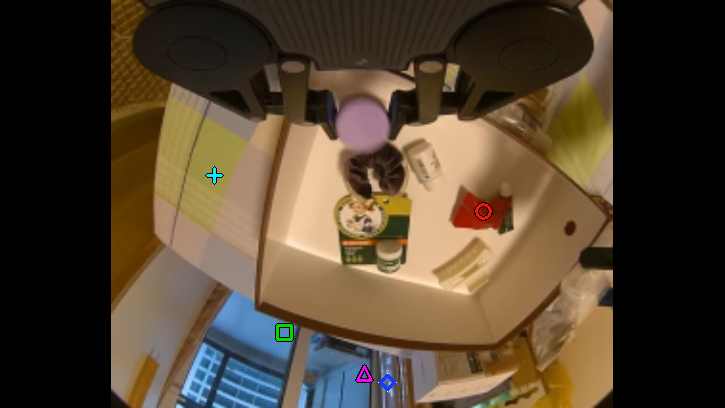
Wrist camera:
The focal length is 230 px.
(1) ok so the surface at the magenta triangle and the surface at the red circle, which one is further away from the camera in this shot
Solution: The surface at the magenta triangle
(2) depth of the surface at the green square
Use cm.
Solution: 160 centimeters
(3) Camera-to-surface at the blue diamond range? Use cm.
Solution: 115 centimeters
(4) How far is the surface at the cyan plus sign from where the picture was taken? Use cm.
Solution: 27 centimeters
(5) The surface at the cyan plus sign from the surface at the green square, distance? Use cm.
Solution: 183 centimeters
